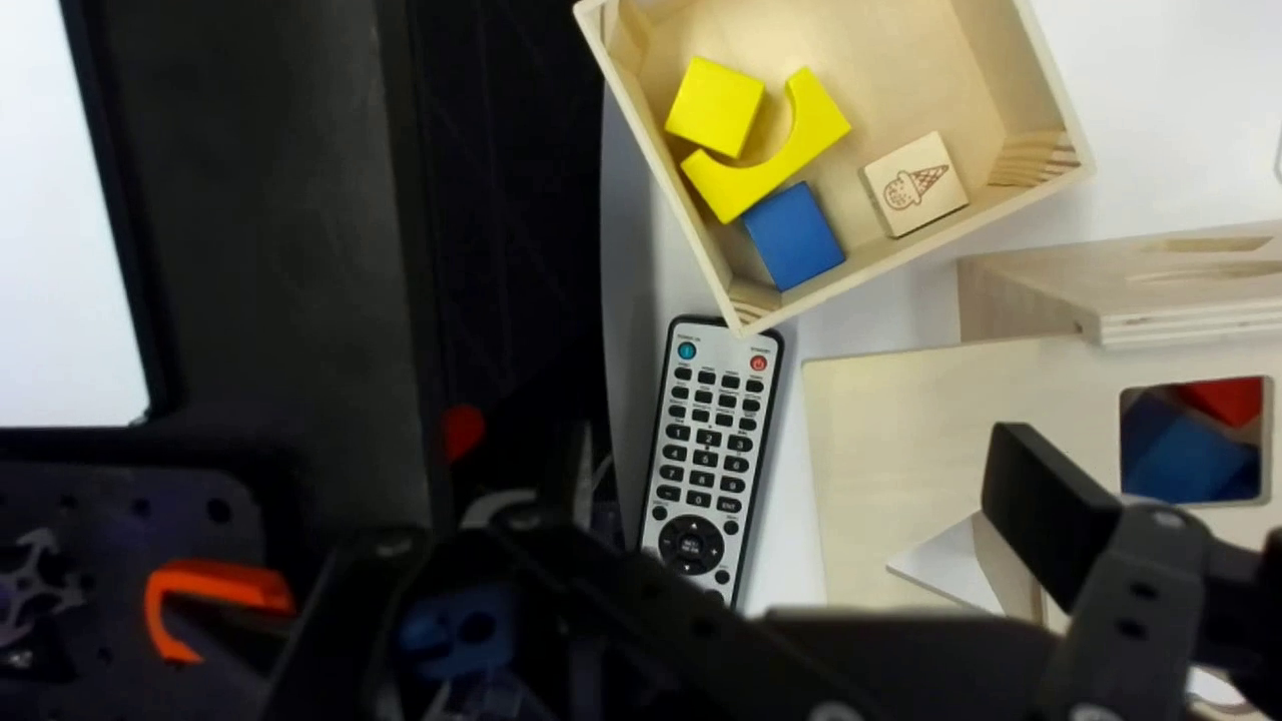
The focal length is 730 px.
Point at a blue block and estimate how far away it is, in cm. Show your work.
Pixel: (794, 236)
Opposite edges: (757, 254), (825, 219)
Size in pixels = √((825 - 757)² + (254 - 219)²) = 76 px
True size ≈ 3.1 cm
Depth = focal length × true size / size in pixels = 730 × 3.1 / 76 = 29.8 cm
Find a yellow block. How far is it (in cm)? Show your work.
Pixel: (717, 106)
Opposite edges: (700, 146), (730, 68)
Size in pixels = √((730 - 700)² + (146 - 68)²) = 84 px
True size ≈ 3.1 cm
Depth = focal length × true size / size in pixels = 730 × 3.1 / 84 = 26.9 cm
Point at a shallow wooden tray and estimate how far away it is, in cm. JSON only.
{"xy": [958, 225], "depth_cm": 25.6}
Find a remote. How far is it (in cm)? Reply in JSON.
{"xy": [706, 451], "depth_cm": 32.8}
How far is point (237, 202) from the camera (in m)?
0.20
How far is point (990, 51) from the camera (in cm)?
27.2
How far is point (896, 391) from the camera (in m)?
0.20
